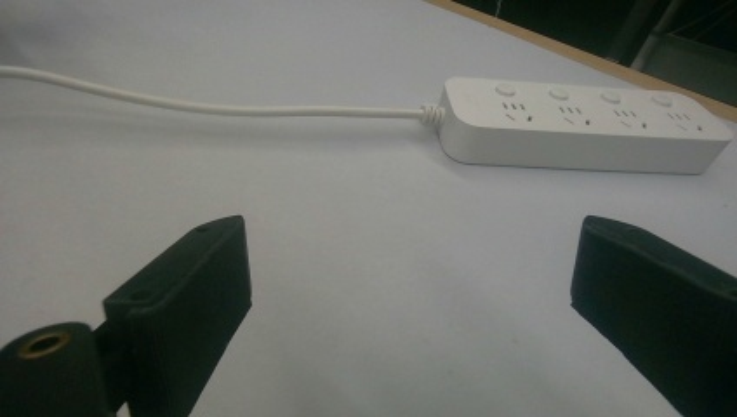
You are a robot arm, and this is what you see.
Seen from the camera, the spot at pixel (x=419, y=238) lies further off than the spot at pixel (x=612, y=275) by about 12.9 cm.
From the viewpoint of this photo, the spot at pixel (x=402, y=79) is 34.2 cm away.
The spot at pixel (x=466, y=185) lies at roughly 24.6 cm from the camera.
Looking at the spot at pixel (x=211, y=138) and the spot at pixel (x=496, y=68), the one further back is the spot at pixel (x=496, y=68).
